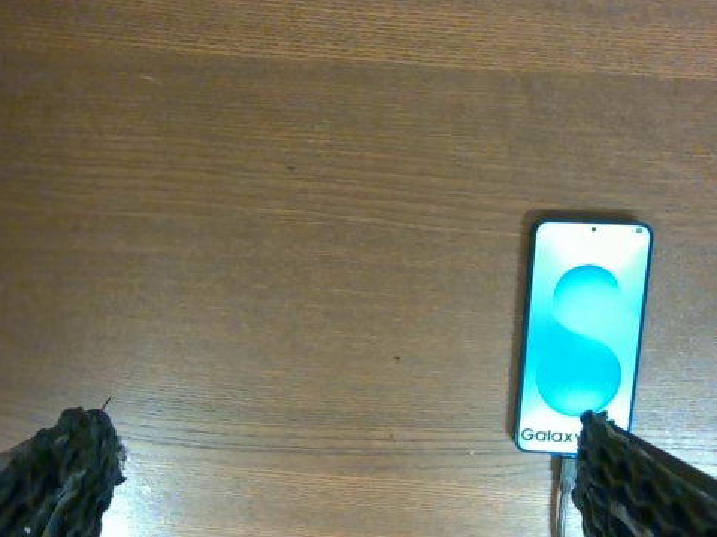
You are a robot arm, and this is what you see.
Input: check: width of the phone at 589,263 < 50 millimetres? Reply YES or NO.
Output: NO
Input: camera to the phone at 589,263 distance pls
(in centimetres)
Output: 31.3
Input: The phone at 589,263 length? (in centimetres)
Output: 15.8
